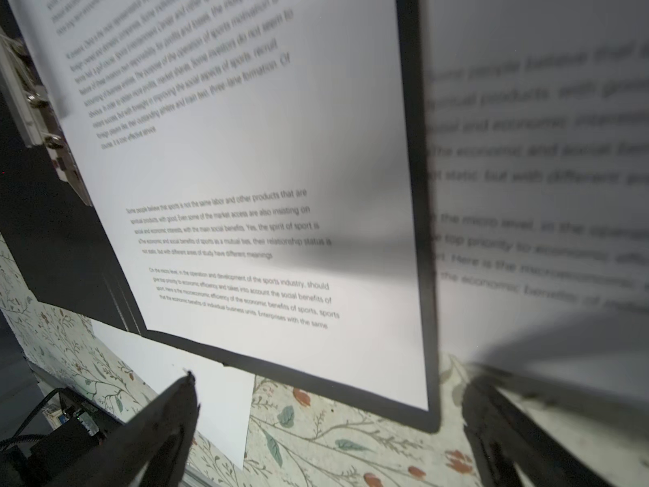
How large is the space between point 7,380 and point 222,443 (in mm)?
641

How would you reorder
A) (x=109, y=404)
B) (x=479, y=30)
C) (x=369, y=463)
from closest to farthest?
(x=479, y=30)
(x=369, y=463)
(x=109, y=404)

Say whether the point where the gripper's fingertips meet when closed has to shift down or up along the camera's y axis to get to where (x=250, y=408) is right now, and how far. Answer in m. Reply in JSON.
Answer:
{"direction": "down", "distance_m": 0.057}

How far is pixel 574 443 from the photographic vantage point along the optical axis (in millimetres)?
90

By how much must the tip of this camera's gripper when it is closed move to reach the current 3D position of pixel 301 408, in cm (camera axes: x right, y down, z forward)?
(-1.5, 4.1, 6.6)

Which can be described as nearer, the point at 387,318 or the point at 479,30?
the point at 479,30

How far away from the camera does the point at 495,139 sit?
7.3 centimetres

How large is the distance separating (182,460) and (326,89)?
0.12 metres

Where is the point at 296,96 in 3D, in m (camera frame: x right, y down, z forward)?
(-0.010, -0.049, 0.096)

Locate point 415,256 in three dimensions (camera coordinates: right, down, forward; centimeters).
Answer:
(3.2, 0.4, 9.5)

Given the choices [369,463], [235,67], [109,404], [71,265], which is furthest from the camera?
[109,404]

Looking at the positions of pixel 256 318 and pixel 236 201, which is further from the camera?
pixel 256 318

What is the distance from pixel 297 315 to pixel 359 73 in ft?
0.33

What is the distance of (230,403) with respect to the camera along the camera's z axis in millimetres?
202

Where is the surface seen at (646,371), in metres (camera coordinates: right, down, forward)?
(0.089, 0.033, 0.074)

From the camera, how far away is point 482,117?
72 mm

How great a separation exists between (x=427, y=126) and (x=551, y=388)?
89 millimetres

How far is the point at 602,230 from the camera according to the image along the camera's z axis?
0.224 ft

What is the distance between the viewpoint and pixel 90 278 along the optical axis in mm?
247

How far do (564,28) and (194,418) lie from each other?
145 mm

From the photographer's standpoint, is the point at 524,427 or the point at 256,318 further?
the point at 256,318

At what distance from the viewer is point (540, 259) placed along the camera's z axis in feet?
0.25

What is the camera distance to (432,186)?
0.09 m

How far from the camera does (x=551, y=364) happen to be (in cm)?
8.5

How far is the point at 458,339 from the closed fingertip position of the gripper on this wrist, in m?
0.05

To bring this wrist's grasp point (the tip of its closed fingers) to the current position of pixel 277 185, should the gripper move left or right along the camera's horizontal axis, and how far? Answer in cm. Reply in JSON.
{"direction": "left", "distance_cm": 2.1}

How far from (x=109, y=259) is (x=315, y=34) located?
0.22m
